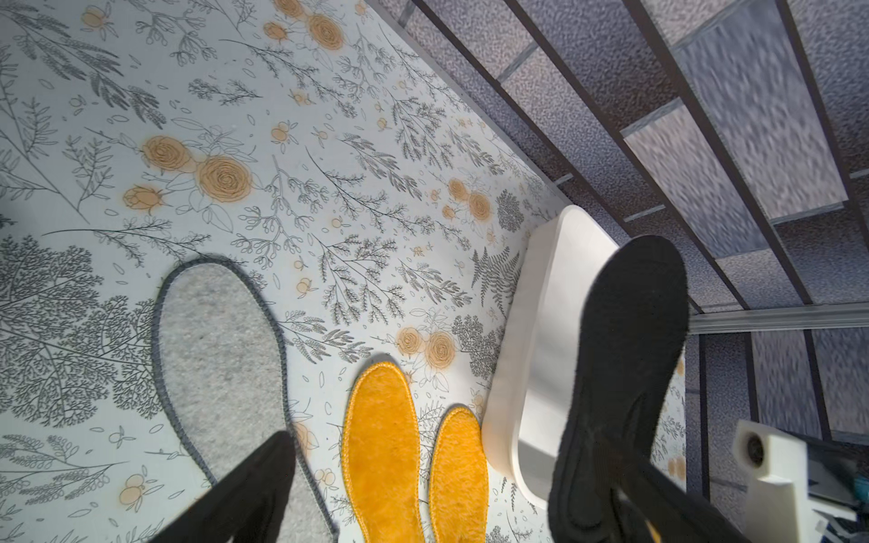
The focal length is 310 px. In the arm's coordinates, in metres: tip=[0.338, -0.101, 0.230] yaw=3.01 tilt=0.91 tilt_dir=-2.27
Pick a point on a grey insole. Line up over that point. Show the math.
Grey insole: pixel (220, 338)
Going straight down, the gripper lands at: (298, 388)
Gap right in the image ≈ -0.061 m
Gap up in the image ≈ 0.037 m
Image right, in the arm's axes = (cos(yaw), sin(yaw)) = (cos(3.01), sin(3.01)) = (-0.991, 0.131)
Image up, in the arm's axes = (-sin(yaw), cos(yaw)) = (-0.131, -0.991)
Move = gap right · image right + gap up · image up = -0.061 · (-0.991, 0.131) + 0.037 · (-0.131, -0.991) = (0.056, -0.045) m
Target = tip + move = (0.338, -0.101) + (0.056, -0.045) = (0.394, -0.146) m
Distance to move = √(0.056² + (-0.045)²) = 0.072 m
Lined up before the move (within 0.02 m)? 0.072 ≥ 0.02, so no
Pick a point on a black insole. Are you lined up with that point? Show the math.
Black insole: pixel (626, 367)
Going straight down, the gripper lands at: (298, 388)
Gap right in the image ≈ 0.193 m
Gap up in the image ≈ 0.016 m
Image right, in the arm's axes = (cos(yaw), sin(yaw)) = (cos(3.01), sin(3.01)) = (-0.991, 0.131)
Image up, in the arm's axes = (-sin(yaw), cos(yaw)) = (-0.131, -0.991)
Move = gap right · image right + gap up · image up = 0.193 · (-0.991, 0.131) + 0.016 · (-0.131, -0.991) = (-0.193, 0.009) m
Target = tip + move = (0.338, -0.101) + (-0.193, 0.009) = (0.145, -0.092) m
Distance to move = √((-0.193)² + 0.009²) = 0.193 m
Lined up (within 0.02 m)? 0.193 ≥ 0.02, so no
